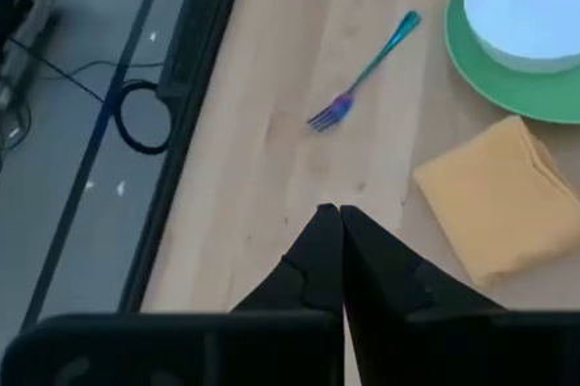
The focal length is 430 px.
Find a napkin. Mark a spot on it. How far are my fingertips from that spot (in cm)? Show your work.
Where the fingertips would meet: at (342, 228), depth ≈ 11.0 cm
Napkin: at (513, 215), depth ≈ 37.9 cm
Forward = object depth − fingertip depth = 37.9 − 11.0 = 26.9 cm
Right of the fingertips ≈ 17.9 cm
Down from the fingertips ≈ 3.6 cm
Total distance = √(forward² + right² + down²) = √(26.9² + 17.9² + 3.6²) = 32.5 cm
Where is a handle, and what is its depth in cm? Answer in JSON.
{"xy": [411, 19], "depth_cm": 54.1}
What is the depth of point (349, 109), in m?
0.526
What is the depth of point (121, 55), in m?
1.919
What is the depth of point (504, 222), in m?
0.381
